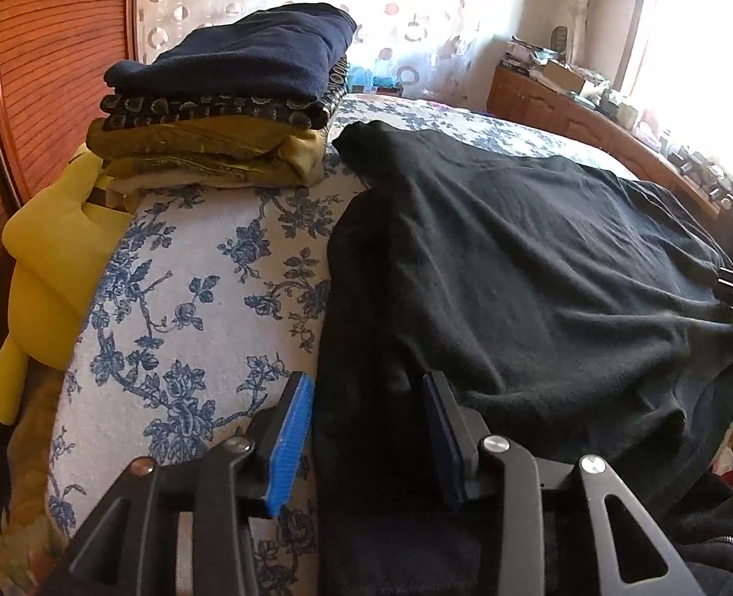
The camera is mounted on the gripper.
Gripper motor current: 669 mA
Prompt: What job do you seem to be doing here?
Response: I seem to be folding clothes.

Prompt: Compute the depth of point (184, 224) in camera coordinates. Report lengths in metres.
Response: roughly 0.180 meters

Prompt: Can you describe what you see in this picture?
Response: A gripper is held over a dark garment spread on a white surface with blue flowers, with a stack of folded fabrics, a yellow plush-like object and a cluttered wooden cabinet around it.

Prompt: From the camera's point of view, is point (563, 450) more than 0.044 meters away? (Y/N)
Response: Y

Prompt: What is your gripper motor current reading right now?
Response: 669 mA

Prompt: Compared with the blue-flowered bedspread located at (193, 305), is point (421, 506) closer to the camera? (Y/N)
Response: Y

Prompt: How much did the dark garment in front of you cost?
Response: I can't tell from the photo.

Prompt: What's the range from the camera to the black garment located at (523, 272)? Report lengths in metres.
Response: roughly 0.160 meters

